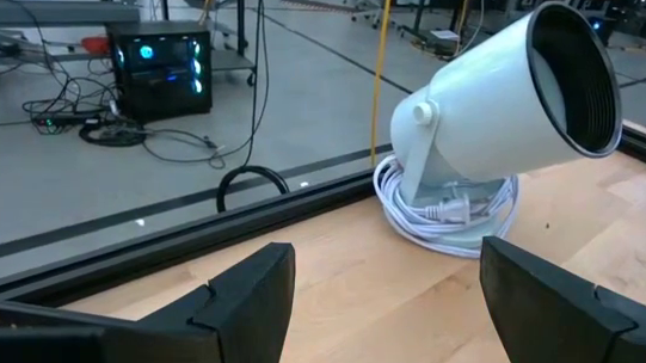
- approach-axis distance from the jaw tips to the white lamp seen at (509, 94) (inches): 5.8
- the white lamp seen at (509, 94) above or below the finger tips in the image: above
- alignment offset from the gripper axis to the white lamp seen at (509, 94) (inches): 3.5 to the right and 1.0 up
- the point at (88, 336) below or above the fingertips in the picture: below
